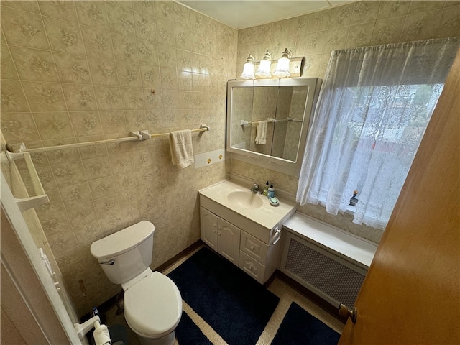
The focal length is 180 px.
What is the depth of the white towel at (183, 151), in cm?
154.4
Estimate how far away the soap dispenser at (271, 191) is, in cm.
184.6
